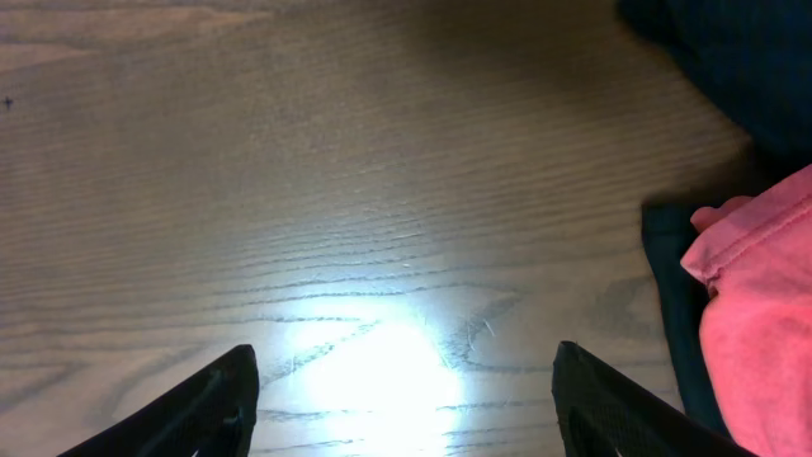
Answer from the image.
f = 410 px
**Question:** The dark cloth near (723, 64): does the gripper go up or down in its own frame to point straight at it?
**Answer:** In gripper coordinates, the vertical direction toward the dark cloth near (723, 64) is up.

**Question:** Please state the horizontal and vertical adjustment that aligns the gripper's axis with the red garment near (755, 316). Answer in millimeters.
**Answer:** It's 187 mm to the right and 62 mm down.

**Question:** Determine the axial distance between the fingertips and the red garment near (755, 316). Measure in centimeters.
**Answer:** It's 10.7 cm.

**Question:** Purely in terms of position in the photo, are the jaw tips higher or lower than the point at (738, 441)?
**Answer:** In the photo, the jaw tips appear higher than the point at (738, 441).

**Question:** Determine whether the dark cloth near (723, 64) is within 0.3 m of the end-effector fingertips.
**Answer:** yes

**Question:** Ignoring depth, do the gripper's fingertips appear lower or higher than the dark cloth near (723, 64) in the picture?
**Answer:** The gripper's fingertips are lower in the picture.

